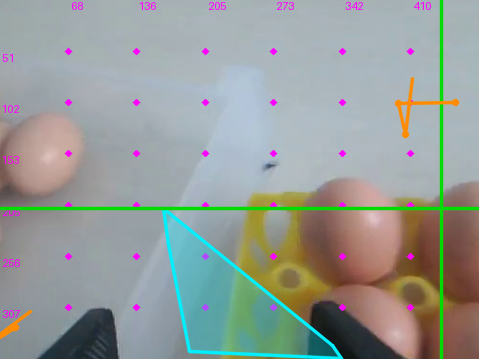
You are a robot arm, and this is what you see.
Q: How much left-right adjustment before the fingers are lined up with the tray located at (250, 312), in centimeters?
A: Right 1.8 centimeters
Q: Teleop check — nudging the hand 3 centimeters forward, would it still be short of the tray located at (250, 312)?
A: Yes
